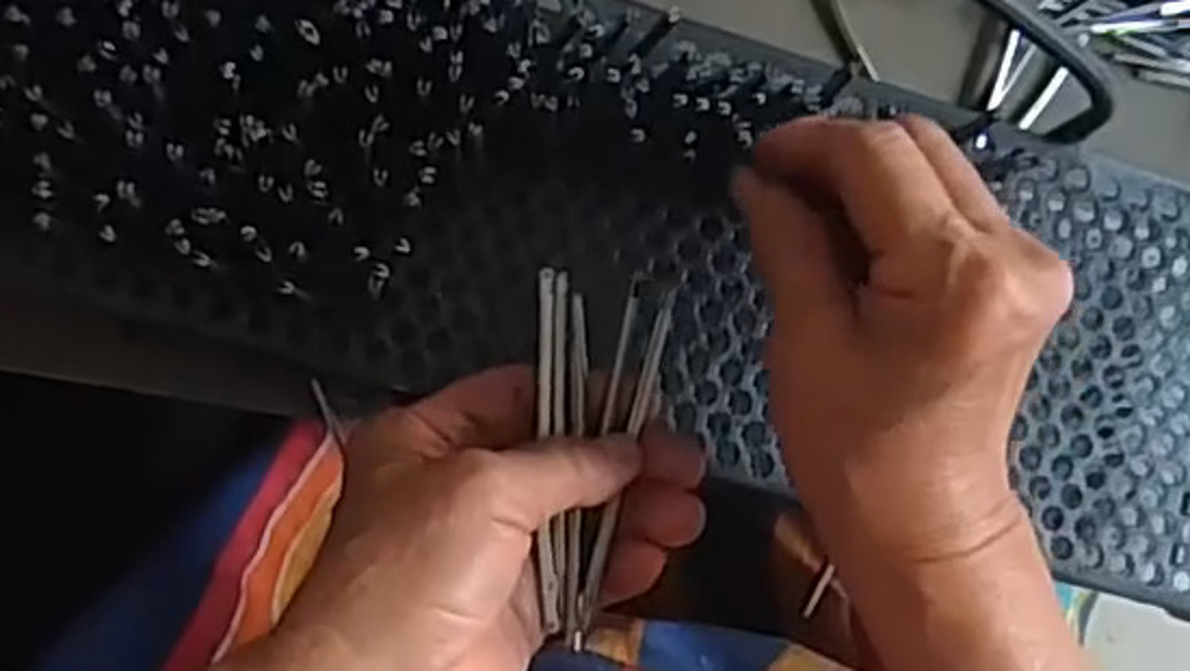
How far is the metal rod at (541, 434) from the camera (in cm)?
35.8
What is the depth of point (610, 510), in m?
0.356
